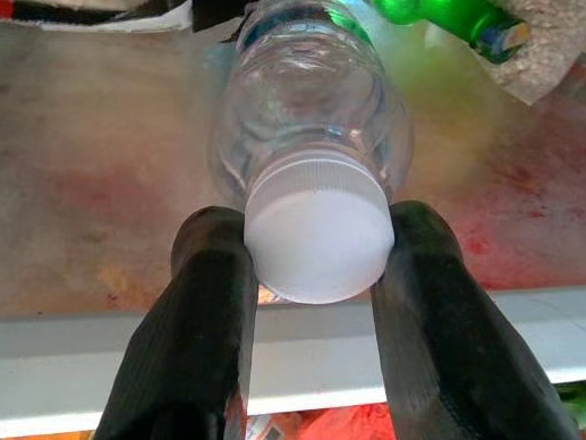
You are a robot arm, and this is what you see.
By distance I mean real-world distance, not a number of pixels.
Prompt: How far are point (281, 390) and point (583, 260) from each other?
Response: About 6.3 inches

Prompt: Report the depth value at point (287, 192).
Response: About 3.3 inches

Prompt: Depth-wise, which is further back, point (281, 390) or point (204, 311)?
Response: Point (281, 390)

